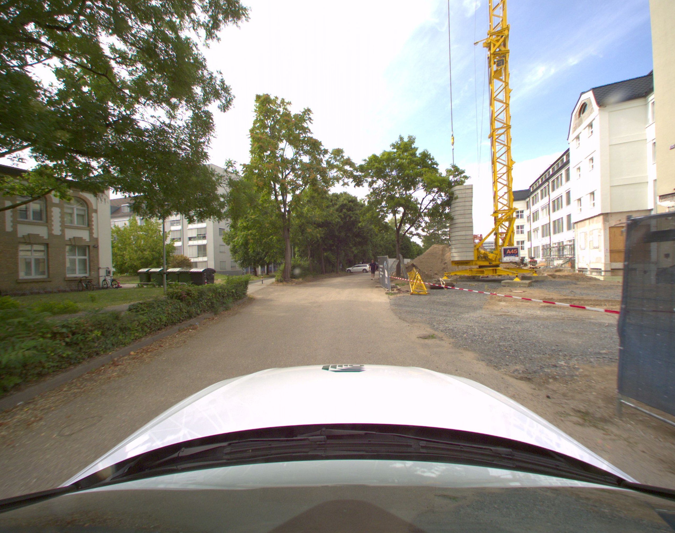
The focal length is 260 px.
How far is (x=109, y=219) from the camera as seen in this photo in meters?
20.4

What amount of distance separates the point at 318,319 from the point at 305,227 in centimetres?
1545

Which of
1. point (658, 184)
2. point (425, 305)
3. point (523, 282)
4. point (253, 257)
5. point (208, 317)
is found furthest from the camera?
point (253, 257)

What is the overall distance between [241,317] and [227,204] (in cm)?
470

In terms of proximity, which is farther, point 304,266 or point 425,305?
point 304,266

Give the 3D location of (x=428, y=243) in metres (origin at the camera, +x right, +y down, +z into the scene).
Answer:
(27.62, -6.89, 77.73)

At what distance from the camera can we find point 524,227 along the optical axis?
69952mm

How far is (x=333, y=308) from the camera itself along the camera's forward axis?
9.19 meters

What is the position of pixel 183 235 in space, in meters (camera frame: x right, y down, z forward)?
(-29.00, -5.71, 48.92)

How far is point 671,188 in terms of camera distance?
16482mm

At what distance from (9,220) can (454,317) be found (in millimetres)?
25289

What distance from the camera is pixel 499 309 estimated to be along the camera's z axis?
8756mm

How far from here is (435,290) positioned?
14653 mm

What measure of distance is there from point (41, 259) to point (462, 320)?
84.7ft

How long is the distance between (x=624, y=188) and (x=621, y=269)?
36137 millimetres

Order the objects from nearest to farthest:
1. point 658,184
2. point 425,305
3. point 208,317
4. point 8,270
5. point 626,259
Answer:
point 626,259
point 208,317
point 425,305
point 8,270
point 658,184

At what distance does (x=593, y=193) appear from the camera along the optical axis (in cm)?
2887

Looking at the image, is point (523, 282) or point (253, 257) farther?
point (253, 257)

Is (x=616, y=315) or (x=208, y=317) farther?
(x=208, y=317)

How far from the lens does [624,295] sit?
2.57m

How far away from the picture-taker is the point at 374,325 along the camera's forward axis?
6561mm

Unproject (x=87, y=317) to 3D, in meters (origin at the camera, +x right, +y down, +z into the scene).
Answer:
(-3.86, 0.78, 4.03)

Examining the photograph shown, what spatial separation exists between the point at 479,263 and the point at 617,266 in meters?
16.6
